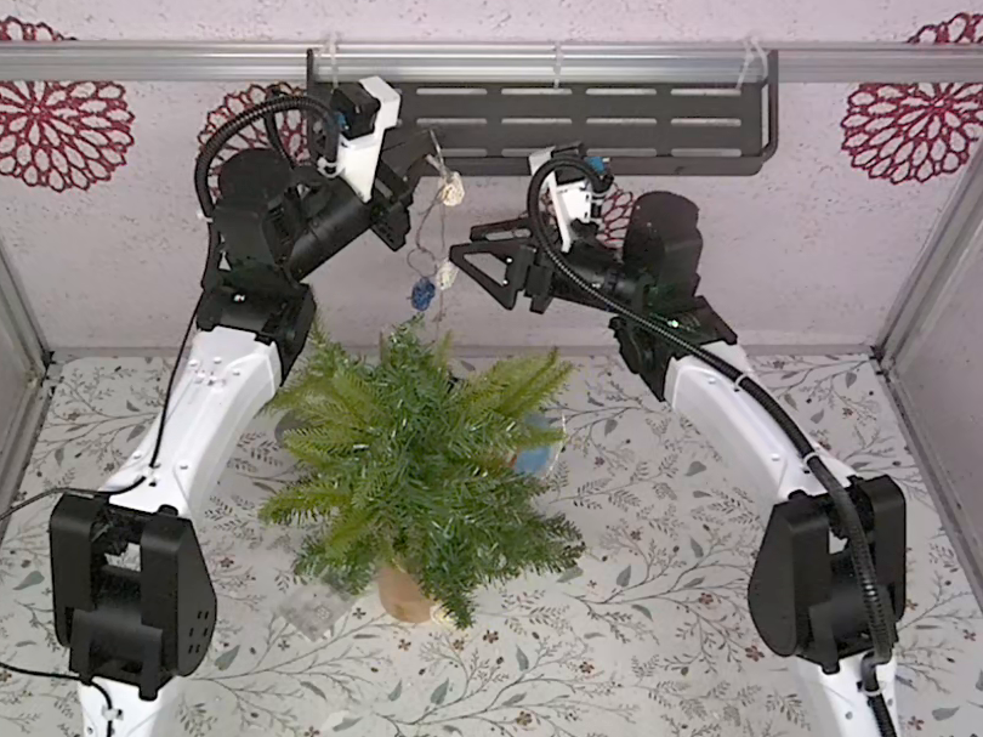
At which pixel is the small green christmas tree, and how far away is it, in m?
(412, 480), 0.751 m
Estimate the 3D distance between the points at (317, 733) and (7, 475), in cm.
56.4
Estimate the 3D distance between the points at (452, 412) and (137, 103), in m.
0.54
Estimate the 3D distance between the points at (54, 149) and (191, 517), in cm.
65.2
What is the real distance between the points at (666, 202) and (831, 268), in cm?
53.5
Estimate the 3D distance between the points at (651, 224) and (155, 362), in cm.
74.1
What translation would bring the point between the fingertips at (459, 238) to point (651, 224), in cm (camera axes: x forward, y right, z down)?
-12.0, 15.7, 1.4
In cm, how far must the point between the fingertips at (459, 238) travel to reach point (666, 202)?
20.3
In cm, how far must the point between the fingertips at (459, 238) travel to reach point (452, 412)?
21.4
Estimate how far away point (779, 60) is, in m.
0.93
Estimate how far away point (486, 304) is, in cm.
123.7
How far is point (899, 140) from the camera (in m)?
1.05
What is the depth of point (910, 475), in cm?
111.5
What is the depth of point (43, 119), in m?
1.01
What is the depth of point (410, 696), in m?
0.93
